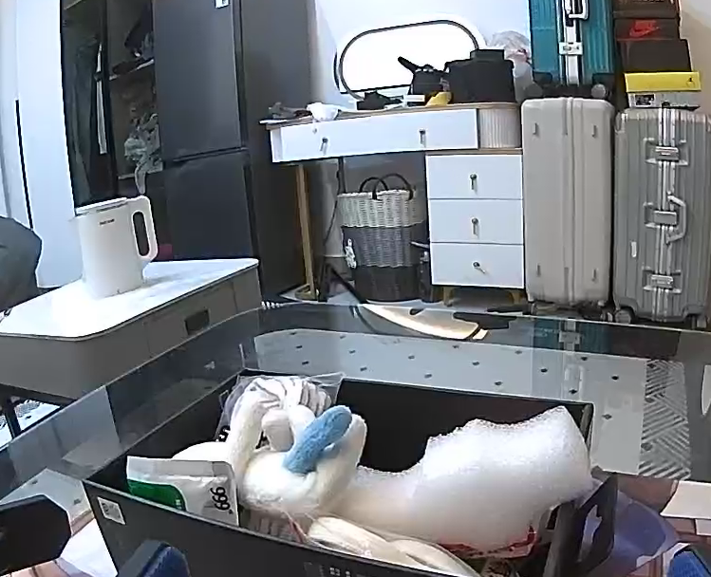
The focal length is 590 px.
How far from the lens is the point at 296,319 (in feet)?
2.25

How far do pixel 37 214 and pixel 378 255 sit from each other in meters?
2.20

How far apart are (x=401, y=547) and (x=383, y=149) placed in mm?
1996

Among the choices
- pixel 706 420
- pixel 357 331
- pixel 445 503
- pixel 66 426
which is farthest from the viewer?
pixel 357 331

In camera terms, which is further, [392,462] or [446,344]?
[446,344]

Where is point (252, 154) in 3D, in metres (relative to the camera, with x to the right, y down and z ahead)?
(-0.426, -0.553, 2.317)

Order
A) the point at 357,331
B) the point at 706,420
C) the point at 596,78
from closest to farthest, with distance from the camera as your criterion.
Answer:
the point at 706,420 → the point at 357,331 → the point at 596,78

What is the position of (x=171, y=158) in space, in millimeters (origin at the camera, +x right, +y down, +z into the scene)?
(-839, -610, 2522)

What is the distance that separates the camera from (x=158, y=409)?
1.541ft

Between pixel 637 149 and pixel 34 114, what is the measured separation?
3066mm

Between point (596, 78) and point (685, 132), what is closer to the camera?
point (685, 132)

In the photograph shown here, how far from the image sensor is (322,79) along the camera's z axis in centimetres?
257.8

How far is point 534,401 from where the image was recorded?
9.20 inches

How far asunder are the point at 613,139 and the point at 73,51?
2678 millimetres

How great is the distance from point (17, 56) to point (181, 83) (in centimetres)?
146.5

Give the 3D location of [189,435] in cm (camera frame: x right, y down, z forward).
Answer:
(-7.7, 6.5, 25.4)

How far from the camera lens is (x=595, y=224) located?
1788 millimetres

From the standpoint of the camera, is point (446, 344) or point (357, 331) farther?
point (357, 331)

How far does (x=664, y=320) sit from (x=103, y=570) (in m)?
1.89

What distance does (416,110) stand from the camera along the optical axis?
6.526ft

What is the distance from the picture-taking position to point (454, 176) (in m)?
2.00

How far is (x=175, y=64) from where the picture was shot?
7.798ft

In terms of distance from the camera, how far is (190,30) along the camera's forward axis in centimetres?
229.0
